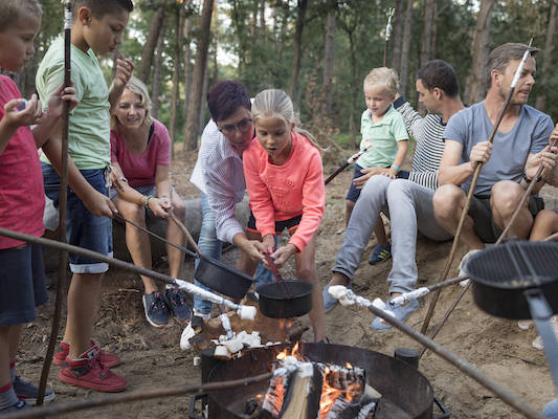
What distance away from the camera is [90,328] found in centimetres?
304

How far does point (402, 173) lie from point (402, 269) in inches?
50.8

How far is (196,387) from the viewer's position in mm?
1453

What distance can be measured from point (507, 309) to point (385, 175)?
283 cm

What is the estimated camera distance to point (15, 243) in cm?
227

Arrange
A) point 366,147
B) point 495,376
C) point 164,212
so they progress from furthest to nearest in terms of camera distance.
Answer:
point 366,147, point 164,212, point 495,376

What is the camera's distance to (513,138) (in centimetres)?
351

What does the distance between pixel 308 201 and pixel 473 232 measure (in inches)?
51.3

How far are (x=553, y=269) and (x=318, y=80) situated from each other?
22409 millimetres

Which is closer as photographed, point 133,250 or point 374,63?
point 133,250

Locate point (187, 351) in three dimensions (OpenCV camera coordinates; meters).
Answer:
(-0.61, 0.96, 3.55)

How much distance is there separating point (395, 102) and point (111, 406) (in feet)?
12.0

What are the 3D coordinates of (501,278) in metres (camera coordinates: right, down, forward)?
(0.55, 0.17, 1.30)

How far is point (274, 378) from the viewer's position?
228 cm

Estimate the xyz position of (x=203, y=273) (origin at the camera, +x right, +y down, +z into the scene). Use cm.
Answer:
(-37, 32, 262)

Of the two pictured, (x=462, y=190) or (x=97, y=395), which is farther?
(x=462, y=190)

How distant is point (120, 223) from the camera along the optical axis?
13.8ft

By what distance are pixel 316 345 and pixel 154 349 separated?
1.47 m

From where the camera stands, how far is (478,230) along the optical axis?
365 cm

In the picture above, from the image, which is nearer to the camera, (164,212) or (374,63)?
(164,212)

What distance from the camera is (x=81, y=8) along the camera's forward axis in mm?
2780

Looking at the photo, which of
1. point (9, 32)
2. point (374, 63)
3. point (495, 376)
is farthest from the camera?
point (374, 63)

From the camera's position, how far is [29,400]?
2662 mm
